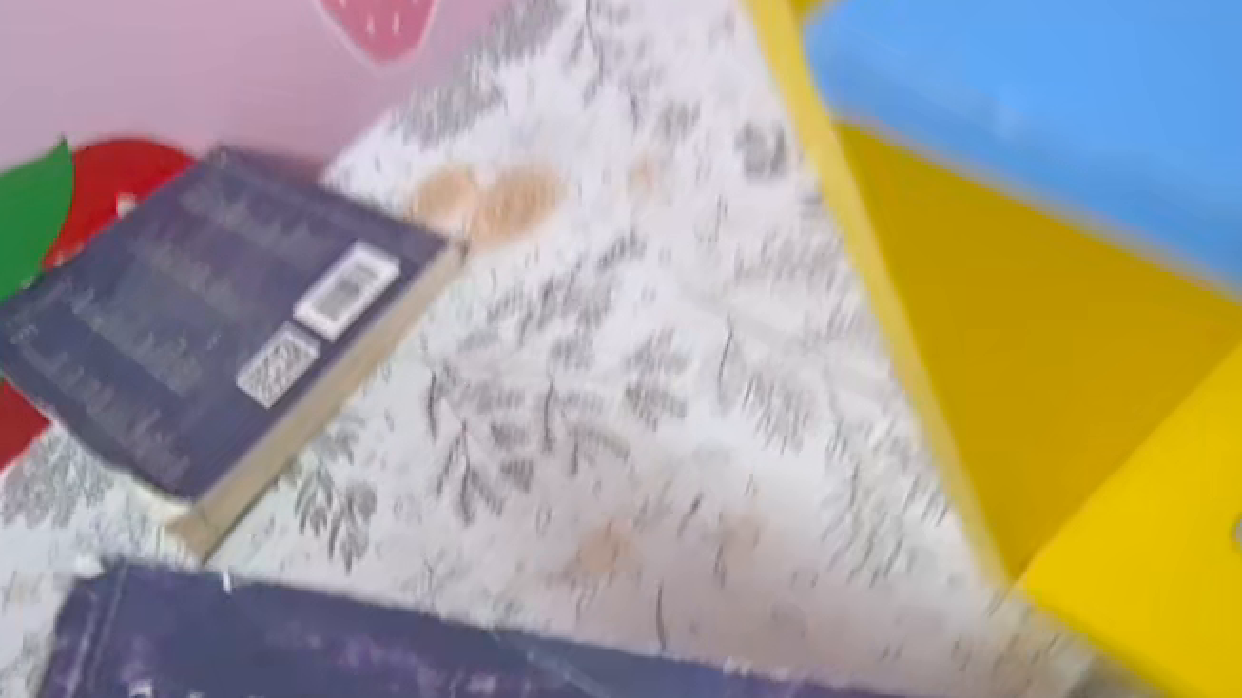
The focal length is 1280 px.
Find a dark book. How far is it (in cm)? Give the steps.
Location: (198, 339)
Endpoints: (83, 446), (323, 189)
Size in the image = √((323 − 83)² + (446 − 189)²) = 352 px
Physical size ≈ 12.6 cm
Depth = focal length × physical size ÷ size in the image = 1280 × 12.6 ÷ 352 = 45.8 cm
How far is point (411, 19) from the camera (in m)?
0.58
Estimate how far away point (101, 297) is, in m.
0.51
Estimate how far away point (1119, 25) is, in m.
0.15
